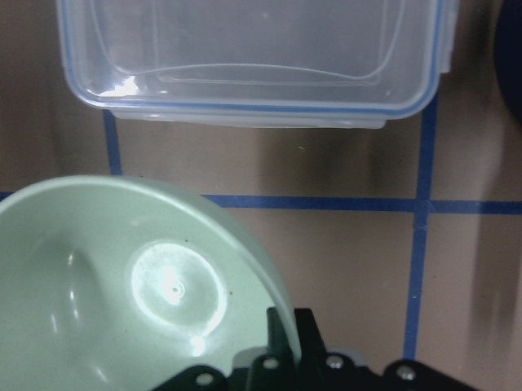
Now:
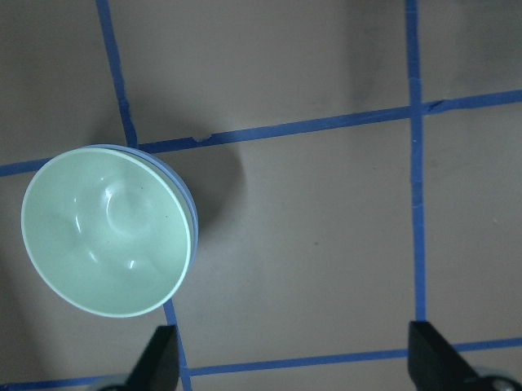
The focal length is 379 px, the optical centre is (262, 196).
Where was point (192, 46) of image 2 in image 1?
out of view
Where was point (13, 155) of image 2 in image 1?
out of view
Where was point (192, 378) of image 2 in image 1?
out of view
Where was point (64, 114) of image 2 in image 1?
out of view
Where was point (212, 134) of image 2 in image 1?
out of view
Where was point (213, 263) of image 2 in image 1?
out of view
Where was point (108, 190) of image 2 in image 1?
out of view
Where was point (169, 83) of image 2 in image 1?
out of view
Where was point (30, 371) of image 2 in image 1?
out of view
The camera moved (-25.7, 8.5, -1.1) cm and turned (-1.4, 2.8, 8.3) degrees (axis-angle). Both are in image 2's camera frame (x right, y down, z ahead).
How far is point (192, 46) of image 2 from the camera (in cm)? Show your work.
In image 1: out of view, so can't triangulate
Estimated depth: about 30.8 cm
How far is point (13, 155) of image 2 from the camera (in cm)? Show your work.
In image 1: out of view, so can't triangulate
Estimated depth: about 34.3 cm
